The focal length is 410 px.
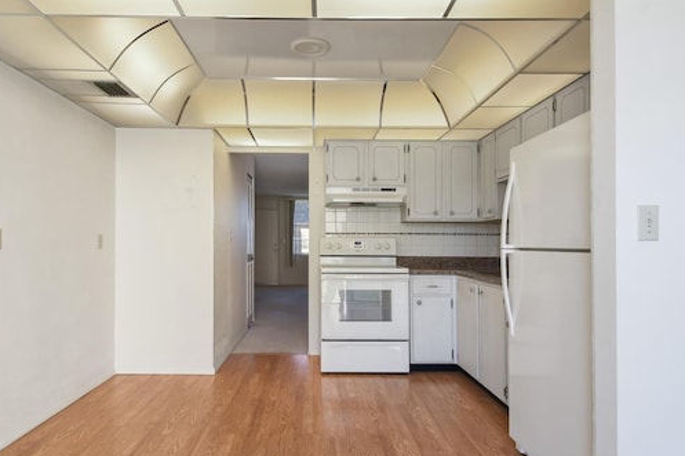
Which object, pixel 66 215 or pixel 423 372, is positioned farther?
pixel 423 372

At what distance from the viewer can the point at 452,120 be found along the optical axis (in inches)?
145

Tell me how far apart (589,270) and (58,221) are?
3203mm

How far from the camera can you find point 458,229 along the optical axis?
4.51 metres

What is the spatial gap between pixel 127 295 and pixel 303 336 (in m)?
2.29

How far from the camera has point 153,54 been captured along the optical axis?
2634 millimetres

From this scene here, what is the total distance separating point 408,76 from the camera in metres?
3.23

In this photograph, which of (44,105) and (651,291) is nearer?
(651,291)

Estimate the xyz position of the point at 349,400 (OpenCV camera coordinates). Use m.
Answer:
(0.04, 1.31, 3.11)

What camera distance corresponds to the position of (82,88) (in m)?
2.69

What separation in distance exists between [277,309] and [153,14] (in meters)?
5.69

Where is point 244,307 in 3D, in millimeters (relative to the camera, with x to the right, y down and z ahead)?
(-1327, 1076, 5402)

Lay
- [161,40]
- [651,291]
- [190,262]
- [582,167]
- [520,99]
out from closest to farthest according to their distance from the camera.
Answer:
1. [651,291]
2. [582,167]
3. [161,40]
4. [520,99]
5. [190,262]

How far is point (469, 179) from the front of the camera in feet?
14.0

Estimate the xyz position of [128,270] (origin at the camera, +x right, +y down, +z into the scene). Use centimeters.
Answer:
(-195, 39, 359)

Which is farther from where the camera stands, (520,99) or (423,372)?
(423,372)

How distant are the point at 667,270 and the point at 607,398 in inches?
20.3

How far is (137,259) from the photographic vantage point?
142 inches

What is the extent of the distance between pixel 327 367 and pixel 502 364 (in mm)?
1486

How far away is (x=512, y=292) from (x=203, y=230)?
260 centimetres

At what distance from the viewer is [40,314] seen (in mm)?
2568

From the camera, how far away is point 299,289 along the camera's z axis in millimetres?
10109

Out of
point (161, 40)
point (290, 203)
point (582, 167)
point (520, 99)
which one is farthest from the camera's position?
point (290, 203)
